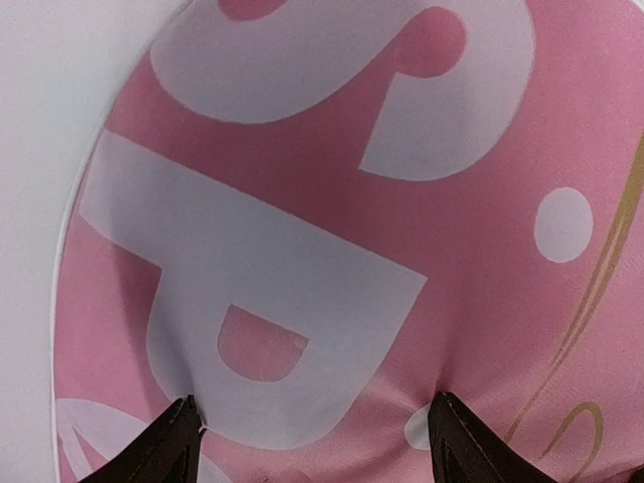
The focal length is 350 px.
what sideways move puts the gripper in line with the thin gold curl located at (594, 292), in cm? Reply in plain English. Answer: 9 cm to the right or so.
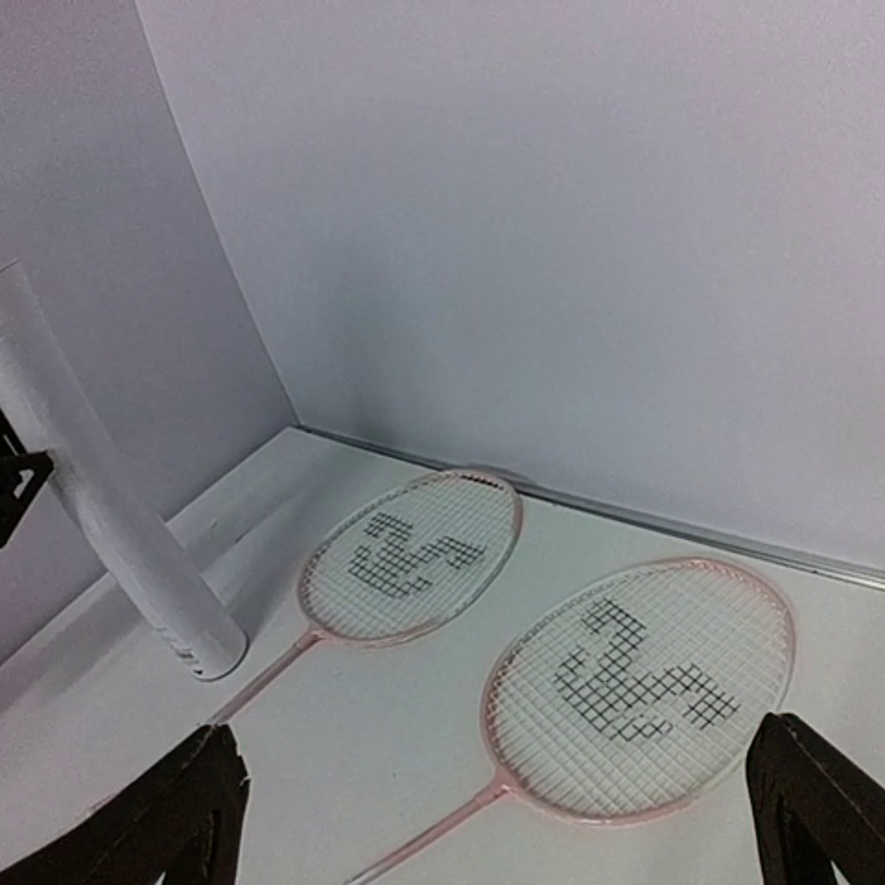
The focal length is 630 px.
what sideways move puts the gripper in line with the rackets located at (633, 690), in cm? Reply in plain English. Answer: 10 cm to the right or so.
